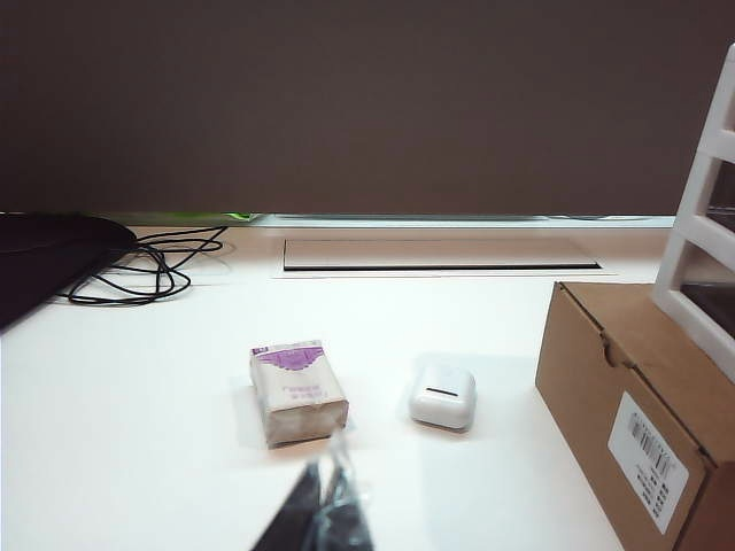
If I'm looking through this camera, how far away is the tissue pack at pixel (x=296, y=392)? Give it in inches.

Estimated at 12.8 in.

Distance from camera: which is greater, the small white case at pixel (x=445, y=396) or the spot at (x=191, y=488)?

The farther one is the small white case at pixel (x=445, y=396).

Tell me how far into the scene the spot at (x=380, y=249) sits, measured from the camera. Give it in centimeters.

The camera is 61.5 cm from the spot at (x=380, y=249).

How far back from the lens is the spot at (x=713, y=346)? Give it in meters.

Roughly 0.284 m.

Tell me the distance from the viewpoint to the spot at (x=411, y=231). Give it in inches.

The spot at (x=411, y=231) sits about 26.7 in away.

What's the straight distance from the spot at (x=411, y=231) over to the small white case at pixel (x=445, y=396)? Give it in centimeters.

About 36.1 cm, straight-line.

